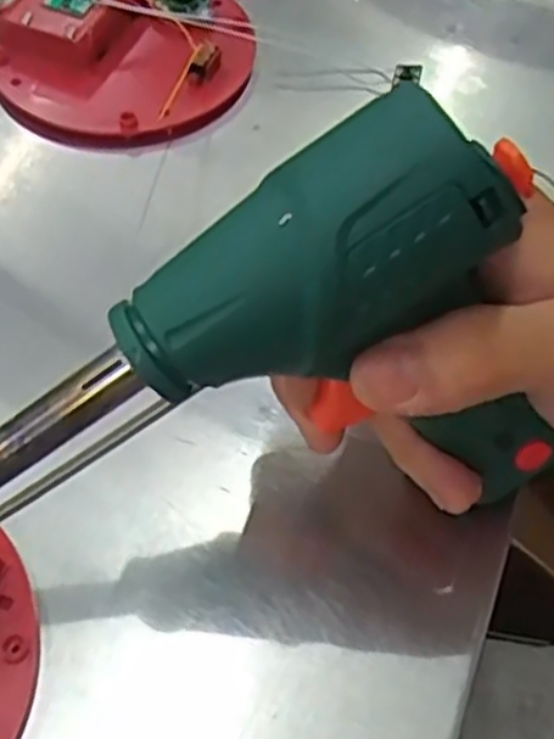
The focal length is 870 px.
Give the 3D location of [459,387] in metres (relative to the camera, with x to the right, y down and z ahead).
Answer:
(0.042, 0.004, 0.203)

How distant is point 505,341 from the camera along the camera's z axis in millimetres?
202

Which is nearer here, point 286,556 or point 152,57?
point 286,556

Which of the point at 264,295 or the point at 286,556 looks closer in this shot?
the point at 264,295

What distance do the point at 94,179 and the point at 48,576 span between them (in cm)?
19.8

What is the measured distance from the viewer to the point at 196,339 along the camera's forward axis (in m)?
0.188

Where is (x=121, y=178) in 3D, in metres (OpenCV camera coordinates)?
(-0.069, -0.084, 0.378)

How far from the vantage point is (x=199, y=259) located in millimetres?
191

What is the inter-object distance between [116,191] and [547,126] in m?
0.198

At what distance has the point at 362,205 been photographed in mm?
179

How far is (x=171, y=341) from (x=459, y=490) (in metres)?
0.110

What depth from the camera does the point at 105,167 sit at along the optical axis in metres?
0.378

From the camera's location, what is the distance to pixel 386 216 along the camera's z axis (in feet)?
0.585

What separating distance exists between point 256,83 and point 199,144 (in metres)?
0.046

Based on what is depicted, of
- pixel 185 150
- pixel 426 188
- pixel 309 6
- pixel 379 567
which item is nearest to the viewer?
pixel 426 188

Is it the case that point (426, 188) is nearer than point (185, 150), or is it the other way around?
point (426, 188)

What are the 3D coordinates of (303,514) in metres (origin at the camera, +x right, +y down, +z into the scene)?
(0.010, 0.056, 0.337)

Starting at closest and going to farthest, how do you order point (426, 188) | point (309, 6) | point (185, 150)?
point (426, 188) < point (185, 150) < point (309, 6)

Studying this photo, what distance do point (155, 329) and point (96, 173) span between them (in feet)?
0.697

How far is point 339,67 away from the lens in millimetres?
414

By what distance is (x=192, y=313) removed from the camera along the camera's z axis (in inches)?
7.35

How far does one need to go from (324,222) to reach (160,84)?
0.246 meters

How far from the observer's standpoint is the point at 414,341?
206 mm
